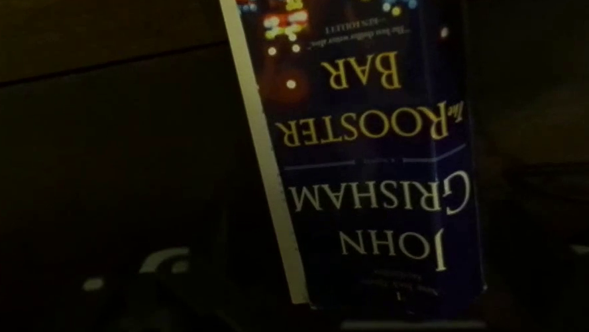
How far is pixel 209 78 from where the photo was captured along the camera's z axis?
0.266 metres

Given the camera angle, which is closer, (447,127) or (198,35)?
(447,127)

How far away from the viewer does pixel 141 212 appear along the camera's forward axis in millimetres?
308

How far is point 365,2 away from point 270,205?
11.6 cm

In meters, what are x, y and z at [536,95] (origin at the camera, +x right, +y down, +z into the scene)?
(0.118, -0.035, 0.244)

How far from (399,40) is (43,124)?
0.717 ft

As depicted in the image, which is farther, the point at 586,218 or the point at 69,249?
the point at 69,249

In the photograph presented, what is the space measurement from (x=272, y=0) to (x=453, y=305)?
7.01 inches

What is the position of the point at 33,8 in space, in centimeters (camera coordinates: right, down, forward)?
(-14.7, -8.9, 26.5)

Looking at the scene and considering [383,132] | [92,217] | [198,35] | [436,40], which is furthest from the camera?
[92,217]

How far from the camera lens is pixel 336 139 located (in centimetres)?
23.7

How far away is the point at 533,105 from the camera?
246mm

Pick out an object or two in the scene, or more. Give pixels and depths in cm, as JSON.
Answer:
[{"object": "book", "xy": [366, 111], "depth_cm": 22.7}]

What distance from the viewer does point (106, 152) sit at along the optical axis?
0.294m

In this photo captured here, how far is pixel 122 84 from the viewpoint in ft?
0.900

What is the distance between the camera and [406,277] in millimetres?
256

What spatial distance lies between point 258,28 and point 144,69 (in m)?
0.082

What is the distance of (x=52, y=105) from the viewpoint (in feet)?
0.940
